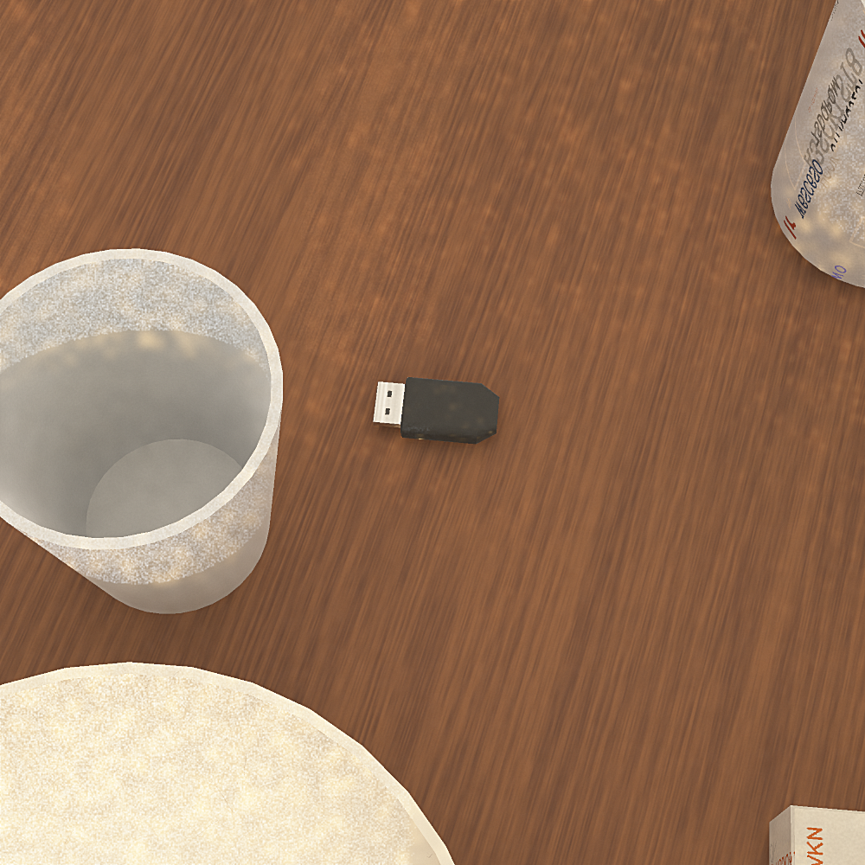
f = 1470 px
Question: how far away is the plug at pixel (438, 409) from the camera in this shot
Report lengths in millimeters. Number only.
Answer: 460

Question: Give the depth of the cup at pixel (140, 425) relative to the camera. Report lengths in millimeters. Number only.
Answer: 450

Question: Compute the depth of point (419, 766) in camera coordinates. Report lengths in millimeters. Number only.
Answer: 423

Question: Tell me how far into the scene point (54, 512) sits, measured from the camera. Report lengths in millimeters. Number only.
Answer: 421

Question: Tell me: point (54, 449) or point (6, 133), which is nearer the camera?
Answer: point (54, 449)

